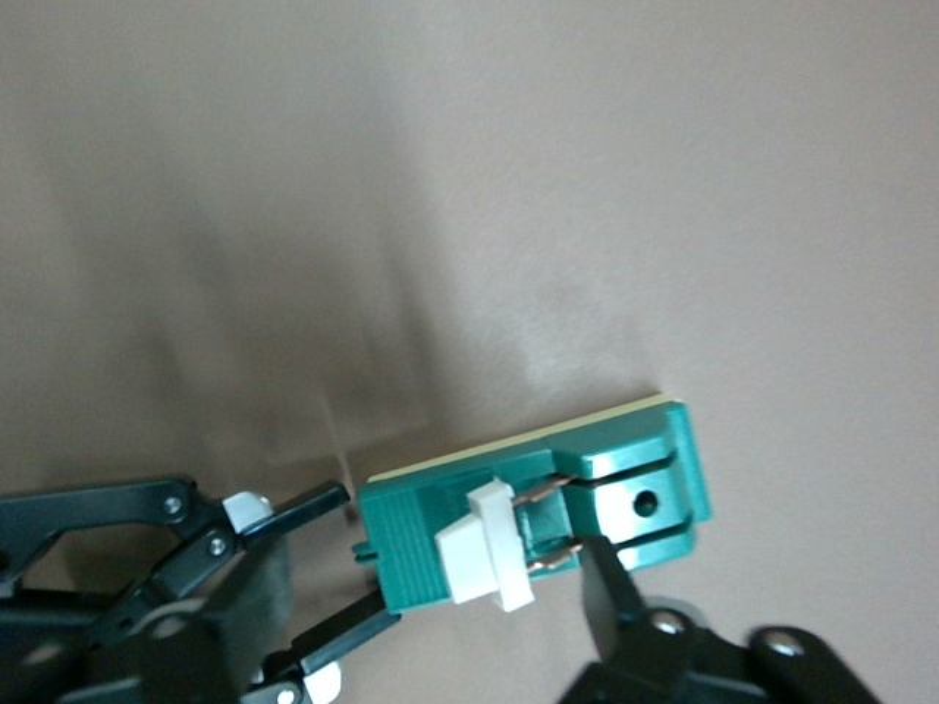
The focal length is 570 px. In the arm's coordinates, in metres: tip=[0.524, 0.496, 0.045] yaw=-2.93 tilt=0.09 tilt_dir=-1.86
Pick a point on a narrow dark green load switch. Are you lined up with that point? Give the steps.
Narrow dark green load switch: at (487, 519)
Where the gripper would land: (436, 551)
Error right in the image: about 0.016 m
Error up in the image: about 0.010 m
Image right, in the arm's axes = (cos(yaw), sin(yaw)) = (cos(-2.93), sin(-2.93)) = (-0.978, -0.210)
Image up, in the arm's axes = (-sin(yaw), cos(yaw)) = (0.210, -0.978)
Move = error right * image right + error up * image up = 0.016 * (-0.978, -0.210) + 0.010 * (0.210, -0.978) = (-0.014, -0.013) m
Goal = tip + move = (0.524, 0.496) + (-0.014, -0.013) = (0.510, 0.483) m
Length of the move = sqrt((-0.014)^2 + (-0.013)^2) = 0.019 m
Lined up (within 0.02 m)? 0.019 < 0.02, so yes
